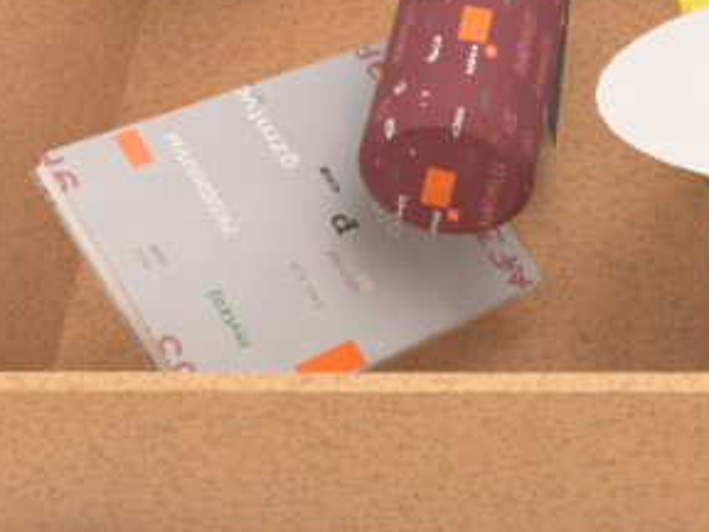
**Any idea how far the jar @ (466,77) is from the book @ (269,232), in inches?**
4 inches

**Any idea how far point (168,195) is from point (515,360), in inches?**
7 inches

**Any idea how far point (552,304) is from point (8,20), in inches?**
11 inches

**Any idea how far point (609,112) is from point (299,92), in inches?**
6 inches

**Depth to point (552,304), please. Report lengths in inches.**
37 inches

